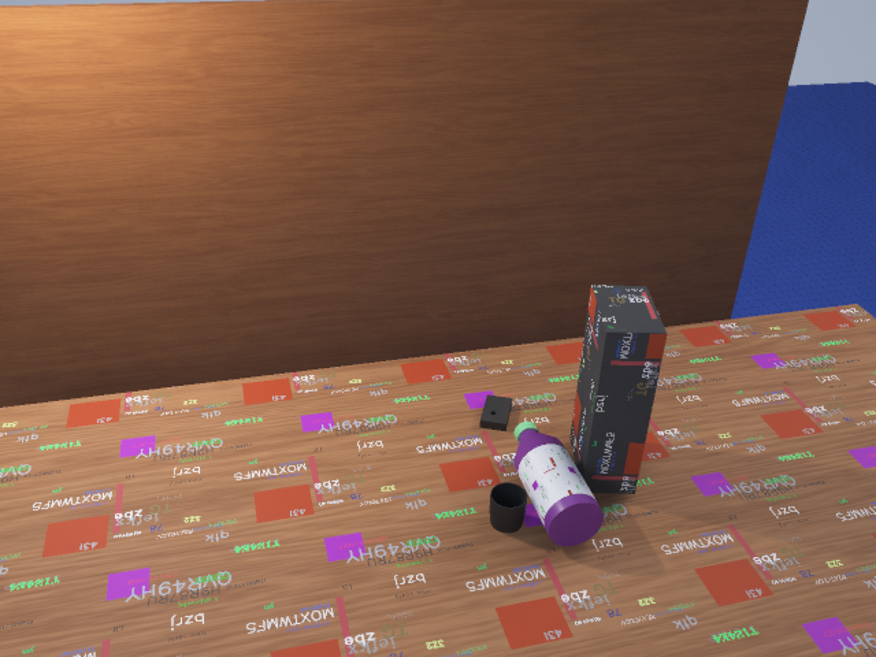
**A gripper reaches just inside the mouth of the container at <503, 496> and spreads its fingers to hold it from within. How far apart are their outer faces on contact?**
4.1cm

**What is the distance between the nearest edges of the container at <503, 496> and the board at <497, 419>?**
15.0cm

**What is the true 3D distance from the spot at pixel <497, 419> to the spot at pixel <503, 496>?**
16.0cm

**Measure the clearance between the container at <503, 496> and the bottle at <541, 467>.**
0.8cm

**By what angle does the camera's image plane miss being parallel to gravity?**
32°

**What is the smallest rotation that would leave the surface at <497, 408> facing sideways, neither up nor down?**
89°

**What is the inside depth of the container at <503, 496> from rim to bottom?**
3.9cm

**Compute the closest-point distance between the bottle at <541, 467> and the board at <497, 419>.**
4.3cm

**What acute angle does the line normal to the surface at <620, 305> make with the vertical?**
0°

